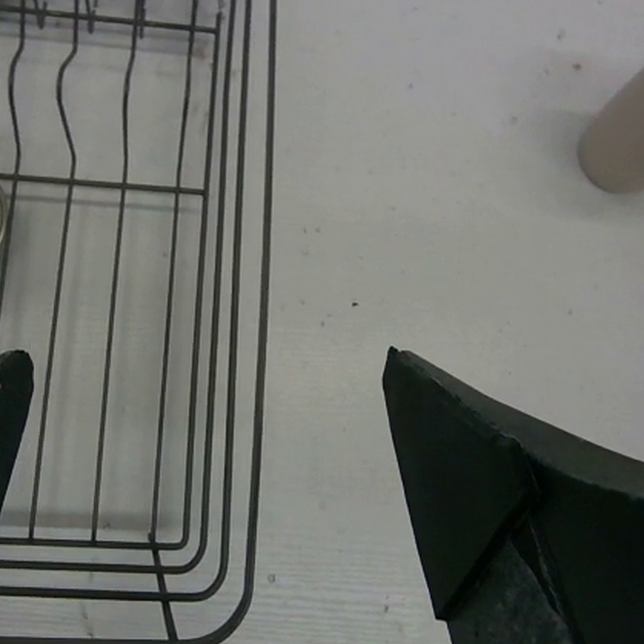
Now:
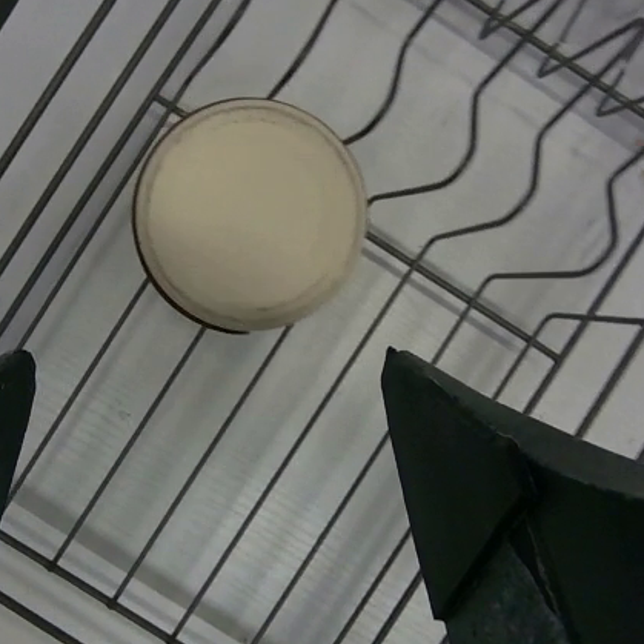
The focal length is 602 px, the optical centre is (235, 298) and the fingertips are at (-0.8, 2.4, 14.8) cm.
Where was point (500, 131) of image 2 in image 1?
[99, 83]
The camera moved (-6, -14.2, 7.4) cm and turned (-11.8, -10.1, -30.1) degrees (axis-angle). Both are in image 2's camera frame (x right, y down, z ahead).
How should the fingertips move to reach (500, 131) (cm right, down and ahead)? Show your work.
Match in image 1: (99, 83)
Lens distortion: small
Corrected for the turn = (99, 83) rotated by (11.8, 10.1, 30.1) degrees = (366, -79)
Shift in y = -79 - 131 = -210 px
Pixels from centre = -79 - 298 = -377 px
Depth = (focal length * move down - pixels from centre * move ahead) / shift = (602 * (-14.2) - (-377) * 7.4) / (-210) = (-8548.4 - (-2789.8)) / (-210) = -5758.6 / (-210) = 27.4 cm
Right of the camera ≈ 12.2 cm
Down from the camera ≈ -7.7 cm
From the fingertips = (right, down, depth) - fingertips = (12.2, -7.7, 27.4) - (-0.8, 2.4, 14.8) = (13.0, -10.1, 12.6) cm
Is that point where the fingertips would close? no
